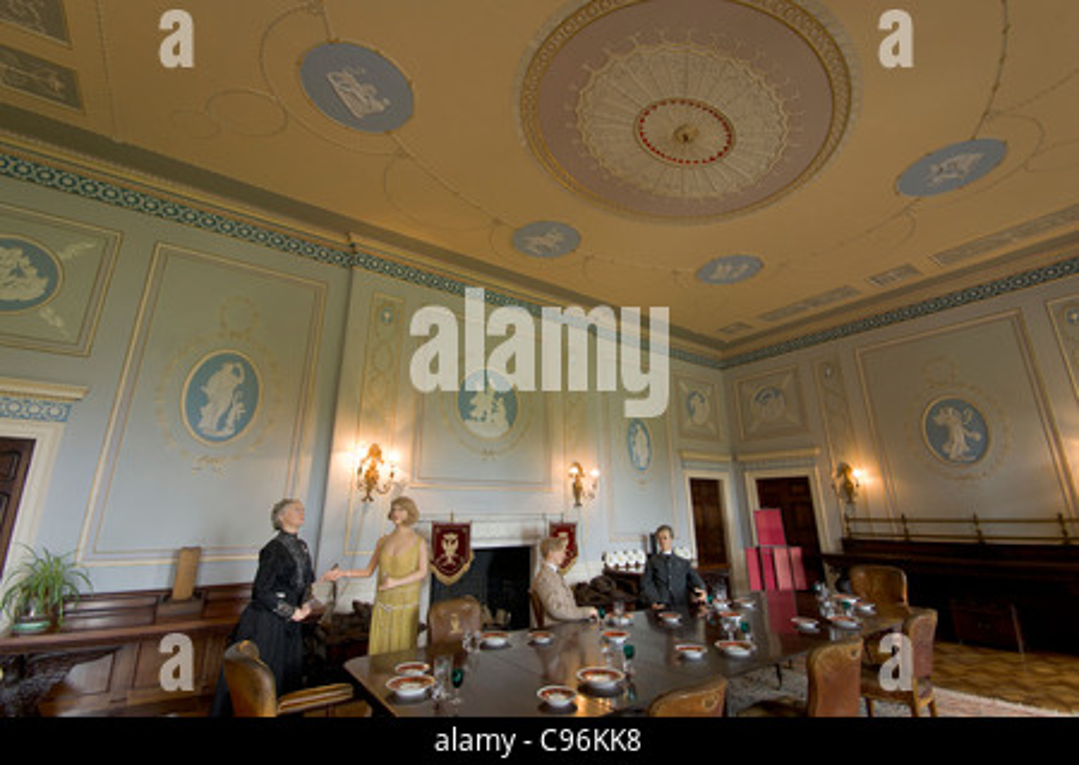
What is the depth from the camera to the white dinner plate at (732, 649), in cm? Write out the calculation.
Edge pixels: (715, 647), (754, 648)
True span across the line of sight ≈ 21.6 cm
Span in pixels = √((754 - 715)² + (648 - 647)²) = 39 px
Focal length ≈ 470 px
Depth = focal length × true span / span in pixels = 470 × 21.6 / 39 = 260.3 cm
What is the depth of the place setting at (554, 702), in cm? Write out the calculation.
Edge pixels: (536, 698), (576, 698)
True span across the line of sight ≈ 16.7 cm
Span in pixels = 576 - 536 = 40 px
Depth = focal length × true span / span in pixels = 470 × 16.7 / 40 = 196.2 cm
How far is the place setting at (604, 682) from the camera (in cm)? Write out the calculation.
Edge pixels: (577, 682), (625, 680)
True span across the line of sight ≈ 21.8 cm
Span in pixels = √((625 - 577)² + (682 - 680)²) = 48 px
Depth = focal length × true span / span in pixels = 470 × 21.8 / 48 = 213.5 cm
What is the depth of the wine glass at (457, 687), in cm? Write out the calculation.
Edge pixels: (458, 664), (454, 705)
True span across the line of sight ≈ 17.8 cm
Span in pixels = √((458 - 454)² + (705 - 664)²) = 41 px
Depth = focal length × true span / span in pixels = 470 × 17.8 / 41 = 204.0 cm
